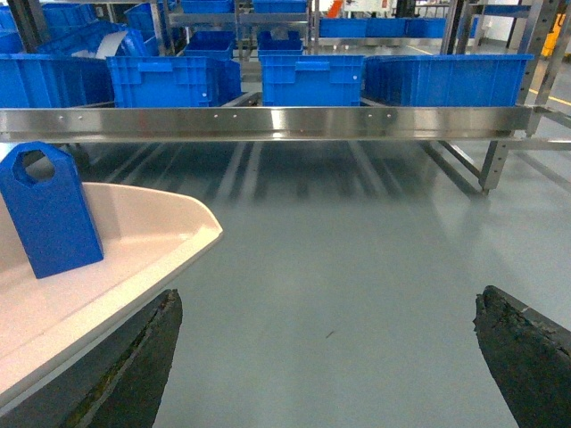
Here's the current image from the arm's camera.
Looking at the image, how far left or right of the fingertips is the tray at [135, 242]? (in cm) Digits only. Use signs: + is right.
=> -13.9
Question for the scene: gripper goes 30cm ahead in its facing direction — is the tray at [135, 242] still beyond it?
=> No.
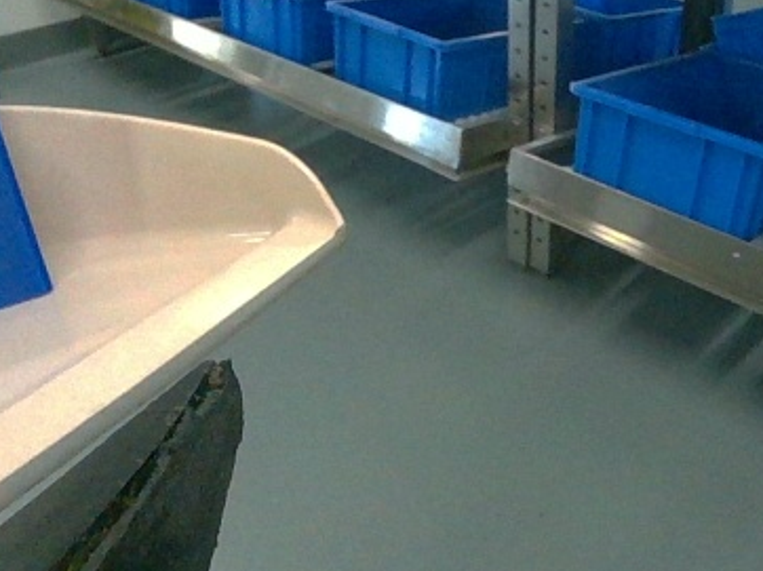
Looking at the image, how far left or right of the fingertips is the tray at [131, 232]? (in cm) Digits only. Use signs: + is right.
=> -14.5
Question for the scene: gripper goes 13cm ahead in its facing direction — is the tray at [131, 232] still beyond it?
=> Yes.
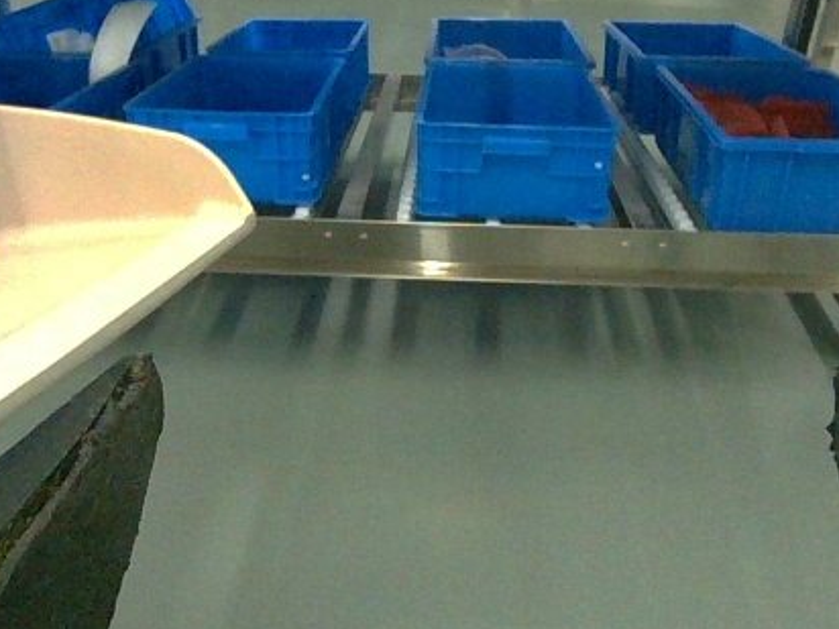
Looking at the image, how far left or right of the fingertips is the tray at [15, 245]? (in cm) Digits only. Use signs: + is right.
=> -15.6
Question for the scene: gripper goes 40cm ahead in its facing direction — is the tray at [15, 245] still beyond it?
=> No.
